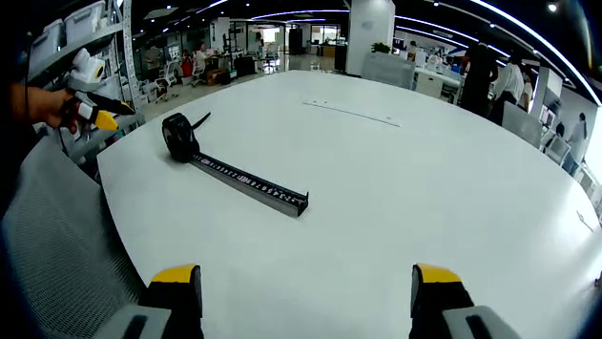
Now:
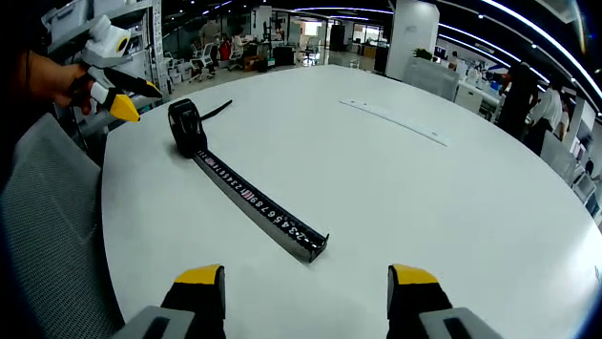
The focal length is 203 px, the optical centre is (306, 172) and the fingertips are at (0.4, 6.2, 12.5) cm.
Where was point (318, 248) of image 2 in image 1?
[303, 204]
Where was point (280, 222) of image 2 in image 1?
[271, 193]
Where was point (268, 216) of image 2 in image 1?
[262, 190]
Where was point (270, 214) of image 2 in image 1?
[263, 188]
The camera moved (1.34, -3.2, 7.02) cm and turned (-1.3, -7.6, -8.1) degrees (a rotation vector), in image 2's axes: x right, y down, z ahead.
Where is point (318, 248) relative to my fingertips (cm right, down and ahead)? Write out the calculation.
Same point in image 1: (303, 204)
Lens distortion: too large to triangulate
Depth by eye ≈ 16.7 cm
Right of the camera ≈ 1.0 cm
Down from the camera ≈ 6.6 cm
Offset = (right, down, depth) − fingertips = (1.0, 6.6, 16.7) − (0.4, 6.2, 12.5) = (0.6, 0.4, 4.2) cm
Between the fingers? no
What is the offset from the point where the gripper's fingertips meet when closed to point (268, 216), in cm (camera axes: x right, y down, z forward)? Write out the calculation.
Same point in image 1: (262, 190)
Lens distortion: small
Without the rotation = (262, 190) rotated by (1.3, 7.6, 8.1) degrees = (288, 181)
Parallax in y = 181 − 216 = -35 px
Pixels from centre = 181 − 172 = 9 px
Depth = (focal length × move down − pixels from centre × move ahead) / parallax = (203 × (-3.2) − 9 × 7.02) / (-35) = (-649.6 − 63.18) / (-35) = -712.78 / (-35) = 20.4 cm
Right of the camera ≈ -4.0 cm
Down from the camera ≈ 4.5 cm
Offset = (right, down, depth) − fingertips = (-4.0, 4.5, 20.4) − (0.4, 6.2, 12.5) = (-4.4, -1.7, 7.9) cm
Between the fingers? no
